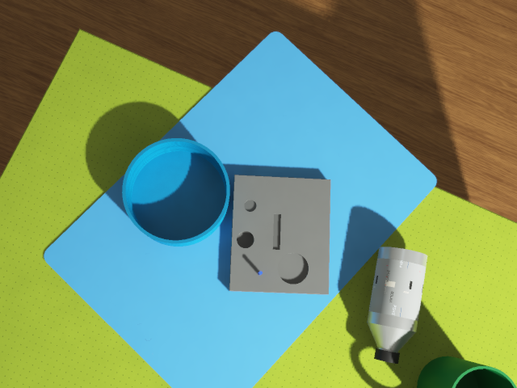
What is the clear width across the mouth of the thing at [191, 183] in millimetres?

about 125 mm

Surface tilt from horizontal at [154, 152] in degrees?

about 89 degrees

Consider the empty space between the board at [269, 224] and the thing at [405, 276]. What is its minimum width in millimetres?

about 53 mm

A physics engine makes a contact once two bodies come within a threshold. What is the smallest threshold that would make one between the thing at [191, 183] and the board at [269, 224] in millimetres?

about 6 mm

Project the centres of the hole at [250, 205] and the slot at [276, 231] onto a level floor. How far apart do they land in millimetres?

about 49 mm

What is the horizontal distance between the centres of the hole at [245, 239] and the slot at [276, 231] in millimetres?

about 42 mm

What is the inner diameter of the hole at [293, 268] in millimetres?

about 40 mm

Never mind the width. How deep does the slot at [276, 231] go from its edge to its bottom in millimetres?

about 4 mm

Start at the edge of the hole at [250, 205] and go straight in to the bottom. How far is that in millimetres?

about 3 mm

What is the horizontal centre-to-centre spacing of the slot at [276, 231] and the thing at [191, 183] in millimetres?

about 137 mm

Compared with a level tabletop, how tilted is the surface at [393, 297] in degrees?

about 21 degrees

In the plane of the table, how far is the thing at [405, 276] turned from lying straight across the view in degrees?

about 79 degrees

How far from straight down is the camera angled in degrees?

about 10 degrees

